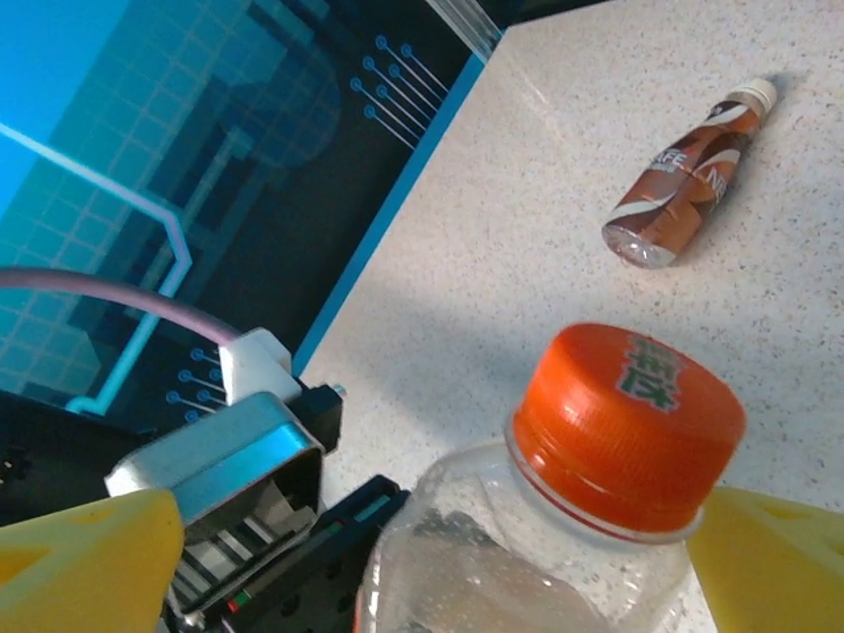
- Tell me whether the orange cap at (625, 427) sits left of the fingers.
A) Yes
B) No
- B
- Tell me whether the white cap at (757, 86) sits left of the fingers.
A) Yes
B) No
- B
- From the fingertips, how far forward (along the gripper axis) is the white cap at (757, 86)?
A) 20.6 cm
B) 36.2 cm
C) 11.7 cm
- B
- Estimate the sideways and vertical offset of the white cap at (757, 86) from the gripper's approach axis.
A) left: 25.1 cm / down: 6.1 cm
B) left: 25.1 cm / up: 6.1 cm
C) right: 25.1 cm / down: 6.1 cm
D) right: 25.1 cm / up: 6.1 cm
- D
